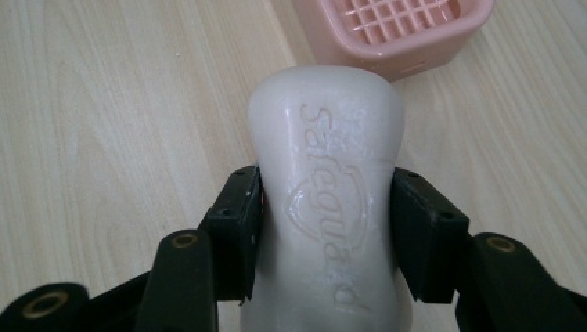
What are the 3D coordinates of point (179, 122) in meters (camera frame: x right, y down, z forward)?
(-0.061, -0.023, 0.161)

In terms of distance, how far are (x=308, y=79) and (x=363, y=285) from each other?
56 millimetres

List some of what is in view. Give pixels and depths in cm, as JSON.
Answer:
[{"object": "gridded dish", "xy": [399, 26], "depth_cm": 14.9}, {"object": "soap bar", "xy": [327, 201], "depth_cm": 7.7}]

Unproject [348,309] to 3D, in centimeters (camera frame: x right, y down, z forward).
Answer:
(1.3, 3.3, 7.0)

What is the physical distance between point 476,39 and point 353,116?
0.481 ft

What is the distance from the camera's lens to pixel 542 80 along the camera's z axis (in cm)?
17.4

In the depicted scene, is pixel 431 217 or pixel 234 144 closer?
pixel 431 217

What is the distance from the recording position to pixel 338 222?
0.08 meters

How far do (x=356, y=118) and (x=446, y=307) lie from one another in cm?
12.3

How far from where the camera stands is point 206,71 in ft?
0.54

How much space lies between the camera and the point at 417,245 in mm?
73

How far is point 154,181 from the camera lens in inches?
6.11

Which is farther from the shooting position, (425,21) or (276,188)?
(425,21)

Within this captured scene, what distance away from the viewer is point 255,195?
0.08m

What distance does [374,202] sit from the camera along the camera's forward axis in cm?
7.9

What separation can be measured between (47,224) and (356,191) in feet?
0.52

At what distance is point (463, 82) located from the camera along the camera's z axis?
0.564ft

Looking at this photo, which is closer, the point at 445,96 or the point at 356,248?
the point at 356,248
